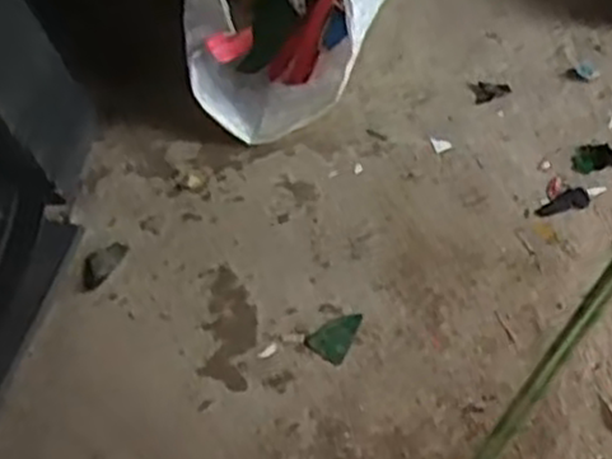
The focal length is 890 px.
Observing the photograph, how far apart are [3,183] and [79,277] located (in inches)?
6.48

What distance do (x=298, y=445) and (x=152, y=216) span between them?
1.305 feet

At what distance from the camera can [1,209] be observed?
1.249m

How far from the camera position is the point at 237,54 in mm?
1263

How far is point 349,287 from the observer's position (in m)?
1.165

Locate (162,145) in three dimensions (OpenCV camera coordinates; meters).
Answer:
(-0.206, -0.123, 1.325)

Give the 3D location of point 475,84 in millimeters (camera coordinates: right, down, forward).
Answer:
(256, -220, 1322)

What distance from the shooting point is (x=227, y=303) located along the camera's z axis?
1.177 meters

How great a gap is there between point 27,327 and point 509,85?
0.757 meters

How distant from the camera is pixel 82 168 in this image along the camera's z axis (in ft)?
4.330

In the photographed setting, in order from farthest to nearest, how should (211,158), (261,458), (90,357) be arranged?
(211,158)
(90,357)
(261,458)

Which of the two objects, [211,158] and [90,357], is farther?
[211,158]

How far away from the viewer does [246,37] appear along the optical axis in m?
1.254

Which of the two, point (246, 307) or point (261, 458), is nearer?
point (261, 458)

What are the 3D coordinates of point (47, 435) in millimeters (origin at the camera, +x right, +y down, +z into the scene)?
(-298, 239, 1104)

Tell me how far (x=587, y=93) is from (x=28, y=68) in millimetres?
797

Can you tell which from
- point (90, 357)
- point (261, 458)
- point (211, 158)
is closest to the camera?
point (261, 458)

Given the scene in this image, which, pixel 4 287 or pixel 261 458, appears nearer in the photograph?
pixel 261 458

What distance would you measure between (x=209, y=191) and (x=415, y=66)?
0.365m

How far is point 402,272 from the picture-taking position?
116.6 centimetres

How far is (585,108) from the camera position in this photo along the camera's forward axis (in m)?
1.268

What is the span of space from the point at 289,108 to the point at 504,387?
0.527 meters

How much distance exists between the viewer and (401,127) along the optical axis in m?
1.289
